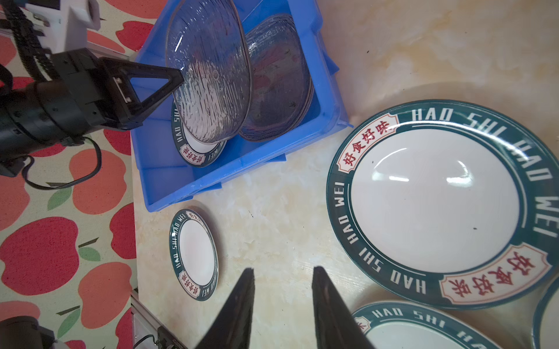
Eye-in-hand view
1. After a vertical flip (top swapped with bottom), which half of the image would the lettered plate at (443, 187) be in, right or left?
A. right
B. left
A
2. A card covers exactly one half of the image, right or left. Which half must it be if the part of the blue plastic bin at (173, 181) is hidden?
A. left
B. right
A
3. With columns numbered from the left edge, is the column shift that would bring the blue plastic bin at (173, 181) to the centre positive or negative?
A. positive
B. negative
A
